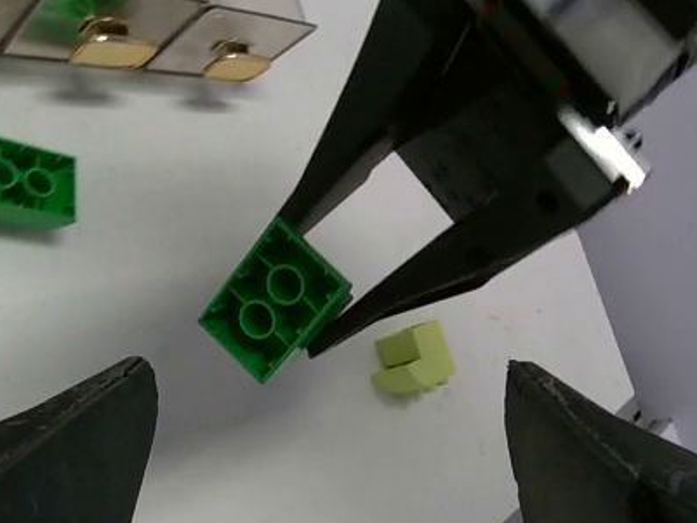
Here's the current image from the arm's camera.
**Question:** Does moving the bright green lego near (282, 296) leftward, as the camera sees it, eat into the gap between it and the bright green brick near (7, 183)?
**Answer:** yes

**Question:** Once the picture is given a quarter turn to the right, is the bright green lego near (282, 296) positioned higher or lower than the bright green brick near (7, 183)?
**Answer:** lower

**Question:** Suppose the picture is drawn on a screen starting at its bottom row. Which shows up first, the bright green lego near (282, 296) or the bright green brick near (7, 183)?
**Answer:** the bright green lego

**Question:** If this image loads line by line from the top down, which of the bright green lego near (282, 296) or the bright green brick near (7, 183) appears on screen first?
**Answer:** the bright green brick

